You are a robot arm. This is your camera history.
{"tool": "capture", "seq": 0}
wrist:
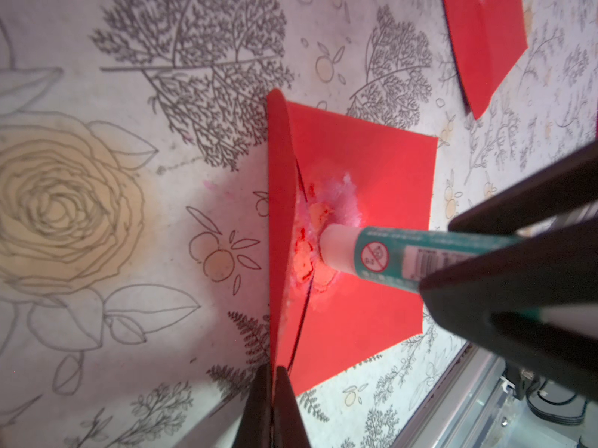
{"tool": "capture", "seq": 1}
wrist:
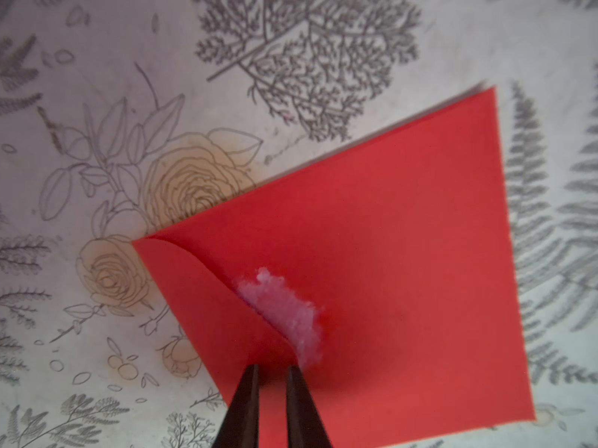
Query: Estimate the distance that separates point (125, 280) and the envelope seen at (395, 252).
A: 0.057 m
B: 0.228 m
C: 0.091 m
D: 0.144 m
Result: C
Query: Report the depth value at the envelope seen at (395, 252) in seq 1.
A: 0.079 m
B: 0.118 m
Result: A
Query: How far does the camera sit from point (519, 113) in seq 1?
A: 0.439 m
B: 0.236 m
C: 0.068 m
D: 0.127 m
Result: C
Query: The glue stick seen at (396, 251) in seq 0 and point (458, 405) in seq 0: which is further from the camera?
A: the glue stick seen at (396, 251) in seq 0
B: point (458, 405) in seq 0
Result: B
